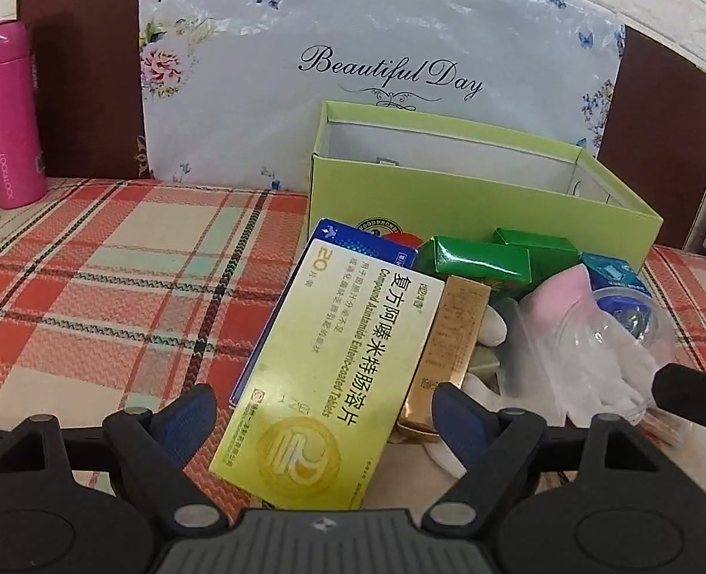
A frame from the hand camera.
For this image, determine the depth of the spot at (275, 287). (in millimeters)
Roughly 287 mm.

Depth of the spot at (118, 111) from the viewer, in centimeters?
36.4 cm, roughly.

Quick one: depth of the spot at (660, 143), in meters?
I'd say 0.394 m.

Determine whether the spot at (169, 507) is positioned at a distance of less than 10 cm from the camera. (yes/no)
Yes.

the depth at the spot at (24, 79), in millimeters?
291 mm.

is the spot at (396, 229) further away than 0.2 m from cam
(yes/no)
Yes.

